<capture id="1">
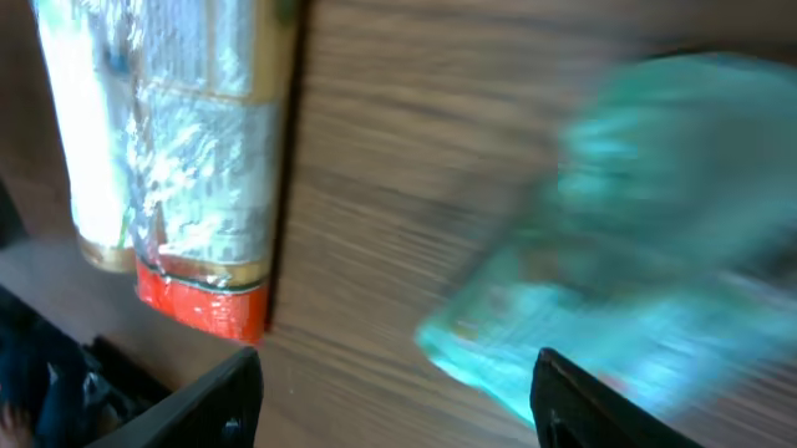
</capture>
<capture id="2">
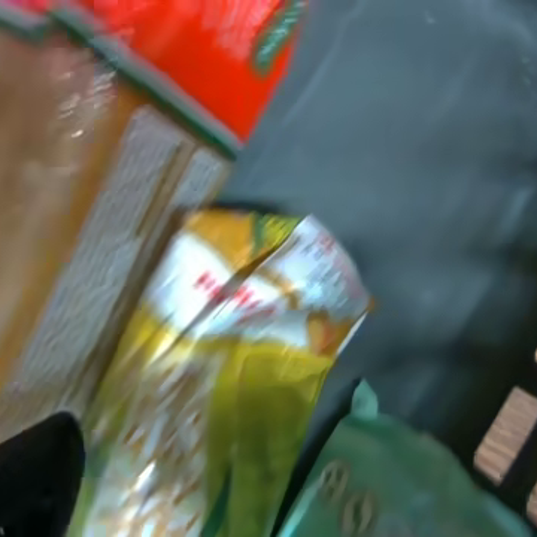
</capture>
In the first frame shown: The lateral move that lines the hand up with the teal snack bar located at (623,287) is 3 inches to the right.
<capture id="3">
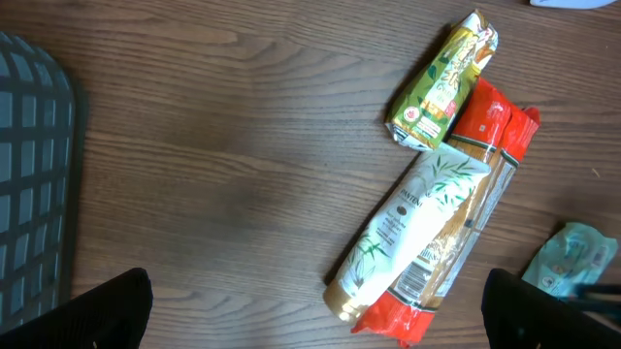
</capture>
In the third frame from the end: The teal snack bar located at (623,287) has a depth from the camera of 5 inches.
